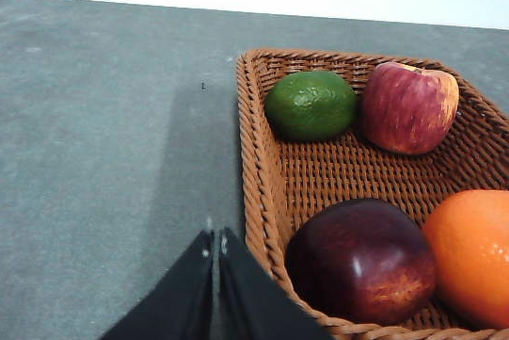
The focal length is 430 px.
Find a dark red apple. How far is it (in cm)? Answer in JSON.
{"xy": [363, 259], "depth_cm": 19.0}
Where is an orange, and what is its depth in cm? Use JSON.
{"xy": [471, 255], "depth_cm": 20.4}
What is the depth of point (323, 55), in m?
0.395
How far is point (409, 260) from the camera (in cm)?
19.1
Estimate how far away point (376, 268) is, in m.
0.187
